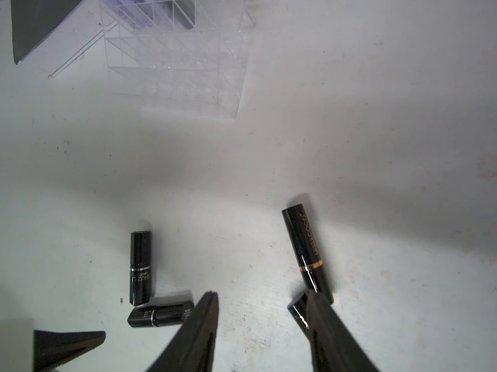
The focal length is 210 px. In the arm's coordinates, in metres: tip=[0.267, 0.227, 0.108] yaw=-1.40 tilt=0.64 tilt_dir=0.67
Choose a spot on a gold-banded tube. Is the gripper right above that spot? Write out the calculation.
Gold-banded tube: at (307, 251)
Going straight down, the gripper lands at: (294, 257)
Gap right in the picture ≈ 0.011 m
Gap up in the picture ≈ 0.006 m
Picture right, in the arm's axes = (cos(yaw), sin(yaw)) = (cos(-1.40), sin(-1.40)) = (0.170, -0.985)
Picture up, in the arm's axes = (-sin(yaw), cos(yaw)) = (0.985, 0.170)
Move = gap right × picture right + gap up × picture up = 0.011 × (0.170, -0.985) + 0.006 × (0.985, 0.170) = (0.008, -0.010) m
New position = tip + move = (0.267, 0.227) + (0.008, -0.010) = (0.275, 0.217) m
Distance to move = √(0.008² + (-0.010)²) = 0.013 m
Lined up (within 0.02 m)? 0.013 < 0.02, so yes
